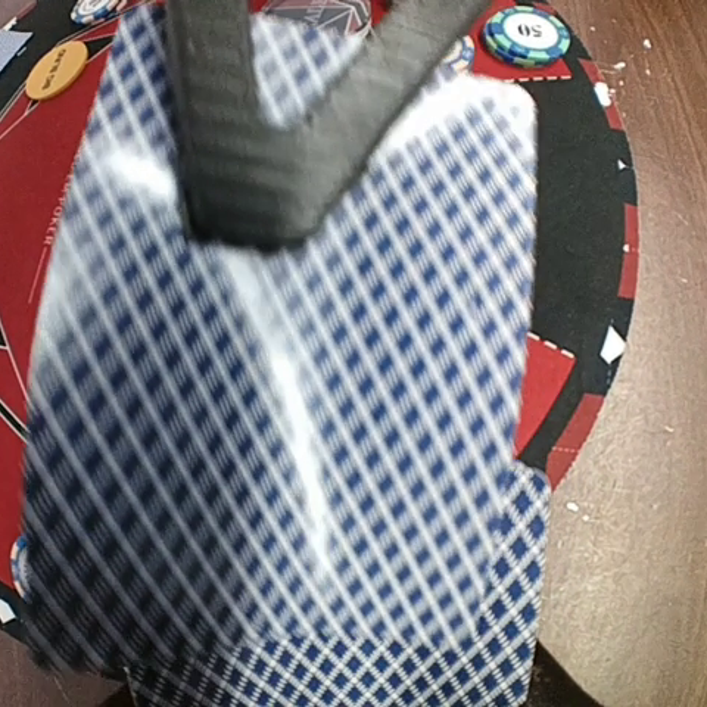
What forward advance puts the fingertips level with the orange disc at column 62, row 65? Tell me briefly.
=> Approx. 232 mm.
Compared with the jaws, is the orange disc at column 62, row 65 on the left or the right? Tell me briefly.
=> left
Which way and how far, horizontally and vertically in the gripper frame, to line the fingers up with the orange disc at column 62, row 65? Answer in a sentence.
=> Go 183 mm left and 163 mm up.
